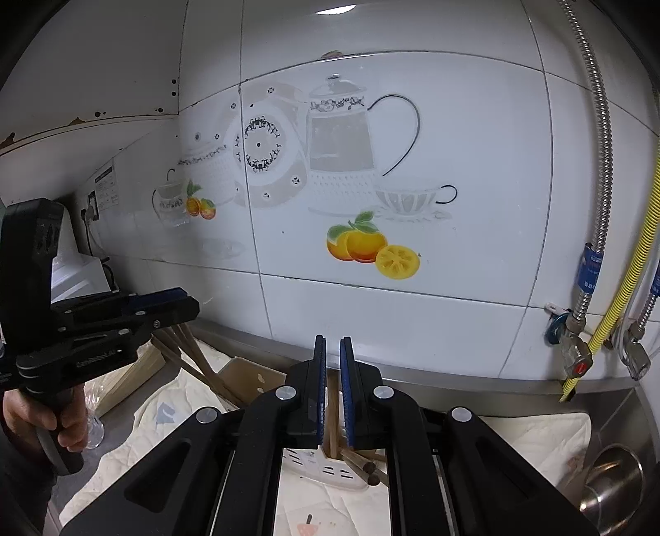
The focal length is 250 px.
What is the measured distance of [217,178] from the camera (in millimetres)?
288

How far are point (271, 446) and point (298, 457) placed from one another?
9.34 inches

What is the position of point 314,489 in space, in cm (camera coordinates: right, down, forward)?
(-1.9, 27.2, 24.7)

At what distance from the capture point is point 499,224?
196mm

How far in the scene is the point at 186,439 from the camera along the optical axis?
0.05 m

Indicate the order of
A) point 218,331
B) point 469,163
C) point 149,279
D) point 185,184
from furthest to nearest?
point 149,279 → point 218,331 → point 185,184 → point 469,163

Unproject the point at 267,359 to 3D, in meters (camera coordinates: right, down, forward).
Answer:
(-0.091, 0.116, 0.354)

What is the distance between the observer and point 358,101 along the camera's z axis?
19.4 cm

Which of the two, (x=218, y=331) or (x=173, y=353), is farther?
(x=218, y=331)

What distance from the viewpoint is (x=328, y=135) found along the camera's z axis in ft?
0.72

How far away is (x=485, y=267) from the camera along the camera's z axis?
218mm

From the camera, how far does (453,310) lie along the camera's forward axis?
251 millimetres

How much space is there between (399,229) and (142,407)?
0.50 meters

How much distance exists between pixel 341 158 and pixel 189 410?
0.45 metres

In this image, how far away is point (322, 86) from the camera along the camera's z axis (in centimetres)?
19.8

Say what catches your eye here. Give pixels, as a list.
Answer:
- brown wooden chopstick [332, 417]
- steel pot [615, 483]

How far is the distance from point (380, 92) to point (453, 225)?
0.14 m
